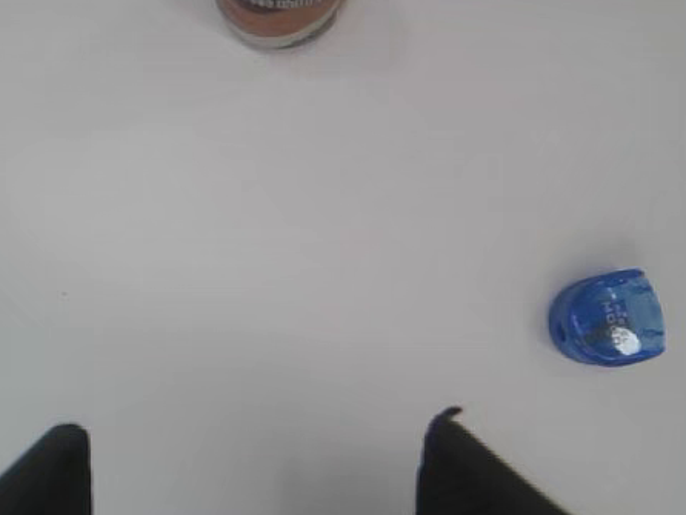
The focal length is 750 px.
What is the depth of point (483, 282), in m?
0.320
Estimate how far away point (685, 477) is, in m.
0.317
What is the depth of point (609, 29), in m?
0.325
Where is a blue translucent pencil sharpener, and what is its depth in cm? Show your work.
Location: (605, 318)
Edges: (596, 278), (616, 366)
Size in the image = sqrt((616 - 596)^2 + (366 - 278)^2) = 90 px
Actual size ≈ 3.6 cm
Depth = focal length * actual size / size in the image = 750 * 3.6 / 90 = 30.0 cm
